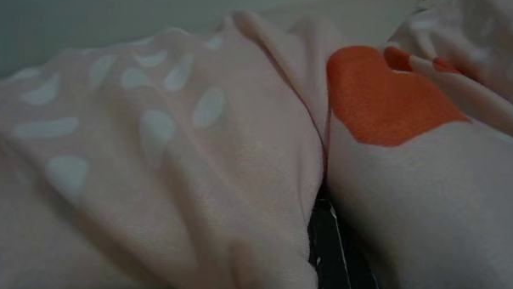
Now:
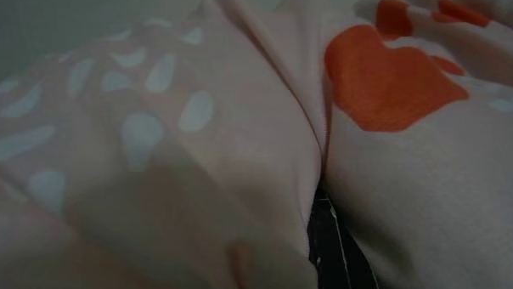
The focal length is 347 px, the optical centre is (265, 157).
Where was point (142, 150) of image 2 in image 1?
moved
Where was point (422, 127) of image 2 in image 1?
moved
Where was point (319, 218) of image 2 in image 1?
on the gripper
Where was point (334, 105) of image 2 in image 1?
moved
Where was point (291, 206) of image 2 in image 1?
moved
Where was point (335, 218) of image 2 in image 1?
on the gripper
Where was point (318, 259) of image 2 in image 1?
on the gripper
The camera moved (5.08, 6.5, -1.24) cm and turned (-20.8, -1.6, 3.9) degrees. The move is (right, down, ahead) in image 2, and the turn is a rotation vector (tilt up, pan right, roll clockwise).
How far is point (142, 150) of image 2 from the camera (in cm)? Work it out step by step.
In image 1: it moved, so can't triangulate
Depth by eye ≈ 7.9 cm
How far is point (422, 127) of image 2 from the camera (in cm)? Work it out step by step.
In image 1: it moved, so can't triangulate
Depth by eye ≈ 8.6 cm
